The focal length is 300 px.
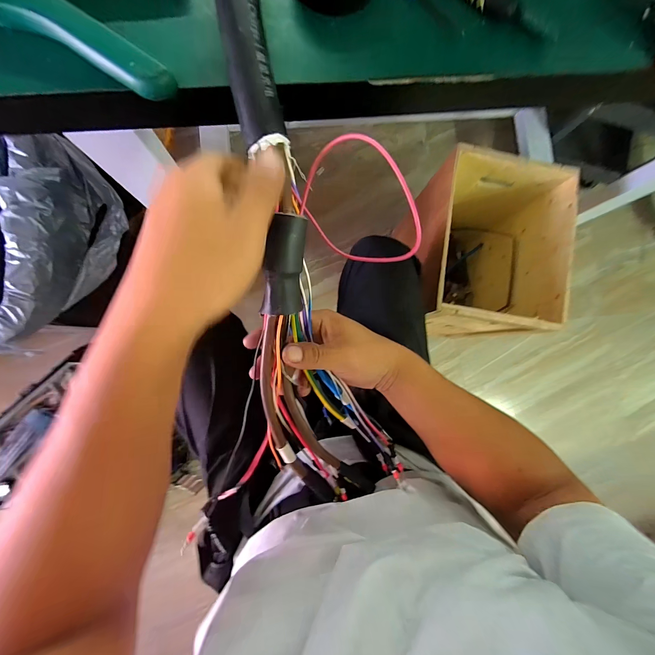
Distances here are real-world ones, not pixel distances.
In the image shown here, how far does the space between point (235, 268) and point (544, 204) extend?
2.648 feet

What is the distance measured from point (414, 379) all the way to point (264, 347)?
0.494 ft

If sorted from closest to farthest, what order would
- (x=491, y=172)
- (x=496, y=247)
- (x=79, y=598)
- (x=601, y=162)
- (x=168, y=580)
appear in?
(x=79, y=598) → (x=168, y=580) → (x=491, y=172) → (x=496, y=247) → (x=601, y=162)

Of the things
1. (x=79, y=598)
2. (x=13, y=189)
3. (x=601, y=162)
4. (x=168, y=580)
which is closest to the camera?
(x=79, y=598)

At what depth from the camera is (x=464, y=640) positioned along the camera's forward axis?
0.144 metres

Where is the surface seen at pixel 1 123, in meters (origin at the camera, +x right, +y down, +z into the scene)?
(-0.278, -0.174, 0.252)

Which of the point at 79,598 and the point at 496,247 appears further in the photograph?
the point at 496,247

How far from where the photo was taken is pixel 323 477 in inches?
12.85

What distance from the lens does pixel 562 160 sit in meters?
1.182

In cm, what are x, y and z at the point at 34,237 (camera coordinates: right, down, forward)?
(-48.5, -14.8, 48.9)

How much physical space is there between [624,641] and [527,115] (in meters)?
1.198

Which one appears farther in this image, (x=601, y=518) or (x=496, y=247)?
(x=496, y=247)

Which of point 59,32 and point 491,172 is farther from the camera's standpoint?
point 491,172

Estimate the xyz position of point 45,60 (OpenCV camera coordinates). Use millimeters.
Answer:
(-202, -191, 212)

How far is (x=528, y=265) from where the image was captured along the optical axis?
72.0 centimetres

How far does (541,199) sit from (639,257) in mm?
692

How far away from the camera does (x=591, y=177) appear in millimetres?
1066

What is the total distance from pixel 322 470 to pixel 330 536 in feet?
0.237

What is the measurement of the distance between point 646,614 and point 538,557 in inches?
2.56

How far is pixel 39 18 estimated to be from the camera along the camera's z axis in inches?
7.83

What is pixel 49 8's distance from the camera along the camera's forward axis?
196 millimetres

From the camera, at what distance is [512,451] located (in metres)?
0.278

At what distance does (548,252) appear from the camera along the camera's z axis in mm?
665
